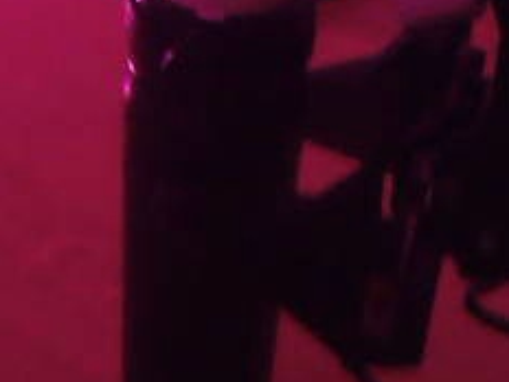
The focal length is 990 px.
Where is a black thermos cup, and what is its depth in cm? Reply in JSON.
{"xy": [220, 40], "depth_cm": 30.8}
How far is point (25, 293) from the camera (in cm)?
51.5
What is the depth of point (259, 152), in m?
0.335
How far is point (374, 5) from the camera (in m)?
0.835
